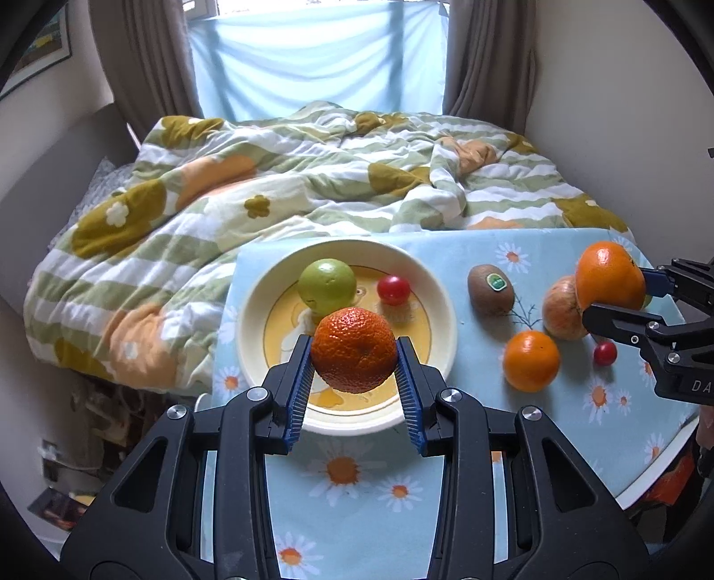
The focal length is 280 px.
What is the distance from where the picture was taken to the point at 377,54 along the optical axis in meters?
1.064

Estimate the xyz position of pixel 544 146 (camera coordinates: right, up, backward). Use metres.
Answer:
(0.921, 0.615, -0.999)

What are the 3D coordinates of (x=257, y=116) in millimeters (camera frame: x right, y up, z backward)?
(-528, 847, -1252)

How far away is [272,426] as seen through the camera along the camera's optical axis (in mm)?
68

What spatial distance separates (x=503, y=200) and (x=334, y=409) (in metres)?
0.737

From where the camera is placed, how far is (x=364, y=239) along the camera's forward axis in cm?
29.5

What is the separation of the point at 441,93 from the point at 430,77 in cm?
11.0

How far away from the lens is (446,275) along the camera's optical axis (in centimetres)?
30.9

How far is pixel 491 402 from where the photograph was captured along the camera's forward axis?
214 millimetres

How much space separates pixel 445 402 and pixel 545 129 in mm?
1446

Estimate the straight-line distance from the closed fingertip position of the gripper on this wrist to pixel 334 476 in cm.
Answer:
14.4

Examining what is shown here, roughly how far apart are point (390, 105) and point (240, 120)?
0.822 meters

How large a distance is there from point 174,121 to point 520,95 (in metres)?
1.574

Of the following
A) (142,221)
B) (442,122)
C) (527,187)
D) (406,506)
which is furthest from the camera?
(442,122)

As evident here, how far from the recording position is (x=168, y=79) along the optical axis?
2.701 feet

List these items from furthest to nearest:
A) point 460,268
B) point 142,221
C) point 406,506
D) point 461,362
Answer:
point 142,221
point 460,268
point 461,362
point 406,506

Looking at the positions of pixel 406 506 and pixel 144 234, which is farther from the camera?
pixel 144 234

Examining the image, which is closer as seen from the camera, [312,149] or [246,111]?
[312,149]

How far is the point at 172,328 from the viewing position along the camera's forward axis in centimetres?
46.4

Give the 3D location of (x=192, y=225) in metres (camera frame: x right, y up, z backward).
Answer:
(-0.399, 0.118, -0.585)

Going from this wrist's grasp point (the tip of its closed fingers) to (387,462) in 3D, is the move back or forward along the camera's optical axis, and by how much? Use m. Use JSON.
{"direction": "forward", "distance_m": 0.058}

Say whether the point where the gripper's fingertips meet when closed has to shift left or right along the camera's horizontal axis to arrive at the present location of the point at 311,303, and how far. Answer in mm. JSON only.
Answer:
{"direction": "left", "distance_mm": 40}

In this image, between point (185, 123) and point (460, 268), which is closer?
point (460, 268)

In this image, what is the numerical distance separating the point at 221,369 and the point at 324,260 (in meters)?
0.150

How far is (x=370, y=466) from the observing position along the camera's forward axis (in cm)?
18.7

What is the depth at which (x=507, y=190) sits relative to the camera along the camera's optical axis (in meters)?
0.734

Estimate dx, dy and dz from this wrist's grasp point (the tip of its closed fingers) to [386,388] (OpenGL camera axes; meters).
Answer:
(0.027, -0.066, -0.094)
